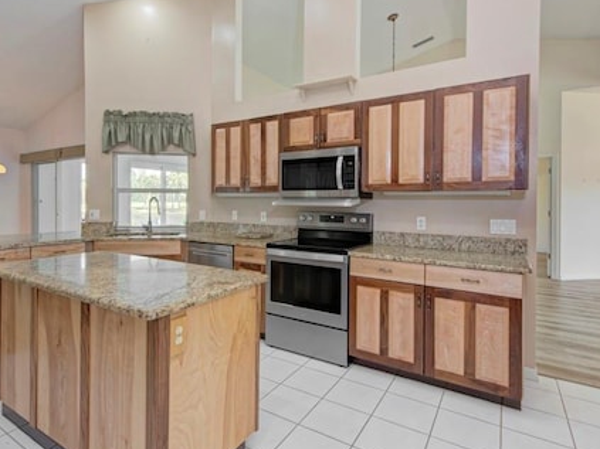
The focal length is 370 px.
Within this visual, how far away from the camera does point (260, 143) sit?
3729 mm

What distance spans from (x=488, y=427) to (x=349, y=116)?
2406 millimetres

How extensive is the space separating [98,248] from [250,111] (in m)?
2.14

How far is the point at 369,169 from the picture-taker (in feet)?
10.4

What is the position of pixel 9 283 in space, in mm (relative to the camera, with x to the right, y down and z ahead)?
(-1651, 335, 2007)

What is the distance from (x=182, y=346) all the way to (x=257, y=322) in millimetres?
535

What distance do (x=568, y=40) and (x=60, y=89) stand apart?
26.1 feet

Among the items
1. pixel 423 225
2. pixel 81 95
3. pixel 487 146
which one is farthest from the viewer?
pixel 81 95

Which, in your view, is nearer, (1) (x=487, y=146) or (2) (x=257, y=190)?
(1) (x=487, y=146)

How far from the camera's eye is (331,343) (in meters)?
3.06

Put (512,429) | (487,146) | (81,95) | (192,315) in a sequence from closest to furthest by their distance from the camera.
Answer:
(192,315) → (512,429) → (487,146) → (81,95)

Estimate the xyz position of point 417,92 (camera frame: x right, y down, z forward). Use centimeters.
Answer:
(92, -105, 298)

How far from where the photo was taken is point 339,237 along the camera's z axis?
3520mm

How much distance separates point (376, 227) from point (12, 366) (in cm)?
282

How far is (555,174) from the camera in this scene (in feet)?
20.6

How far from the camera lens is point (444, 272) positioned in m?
2.60

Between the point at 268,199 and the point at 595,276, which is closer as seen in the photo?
the point at 268,199

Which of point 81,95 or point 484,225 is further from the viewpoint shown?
point 81,95

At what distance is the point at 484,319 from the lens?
8.22ft

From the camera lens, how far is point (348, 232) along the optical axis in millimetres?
3504

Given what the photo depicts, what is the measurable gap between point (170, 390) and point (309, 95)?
2968 mm

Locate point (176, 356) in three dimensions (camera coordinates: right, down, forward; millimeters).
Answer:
(-502, 526, 1492)

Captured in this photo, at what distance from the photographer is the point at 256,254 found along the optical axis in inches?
134
